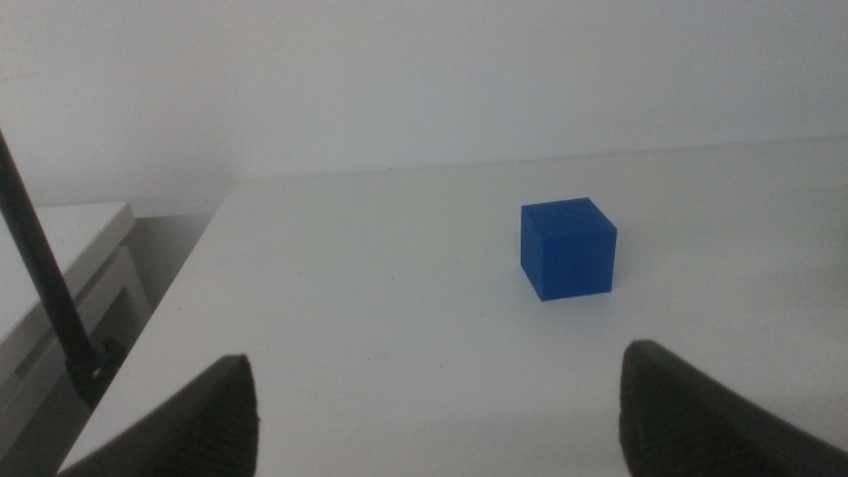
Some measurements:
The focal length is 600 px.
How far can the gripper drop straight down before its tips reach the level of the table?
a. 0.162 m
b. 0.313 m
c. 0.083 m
a
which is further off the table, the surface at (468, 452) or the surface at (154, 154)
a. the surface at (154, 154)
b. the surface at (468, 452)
a
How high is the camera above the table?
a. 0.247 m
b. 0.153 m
a
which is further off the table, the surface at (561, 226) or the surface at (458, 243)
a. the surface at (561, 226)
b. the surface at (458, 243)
a
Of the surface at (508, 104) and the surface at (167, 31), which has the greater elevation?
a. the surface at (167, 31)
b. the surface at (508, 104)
a
